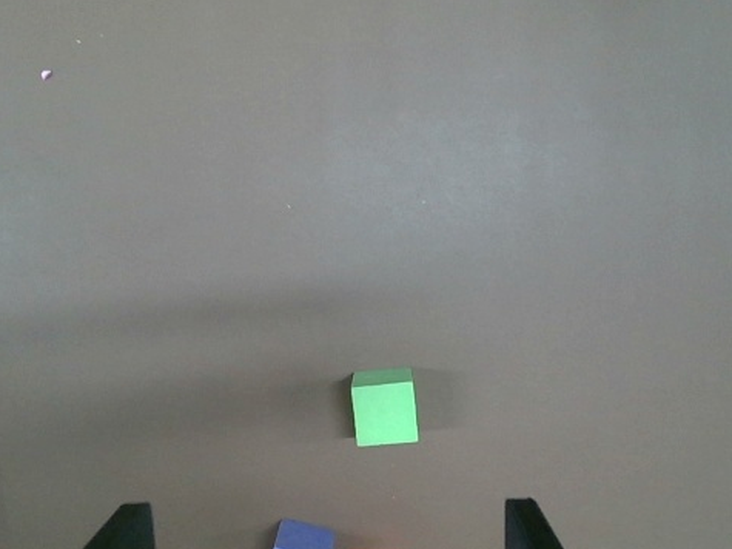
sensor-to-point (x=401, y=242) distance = 0.613 m
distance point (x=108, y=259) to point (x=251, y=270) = 0.147 m
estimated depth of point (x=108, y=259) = 0.611 m
